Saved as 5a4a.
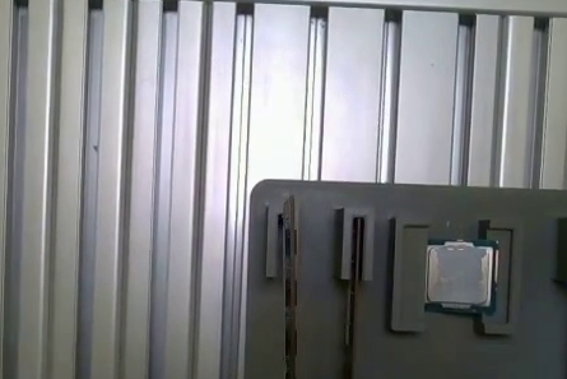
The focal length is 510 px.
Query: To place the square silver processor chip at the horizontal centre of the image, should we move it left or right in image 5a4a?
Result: left
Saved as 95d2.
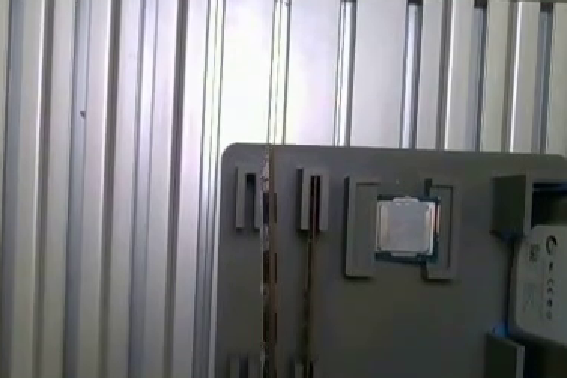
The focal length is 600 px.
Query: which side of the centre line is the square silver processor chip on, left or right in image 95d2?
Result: right
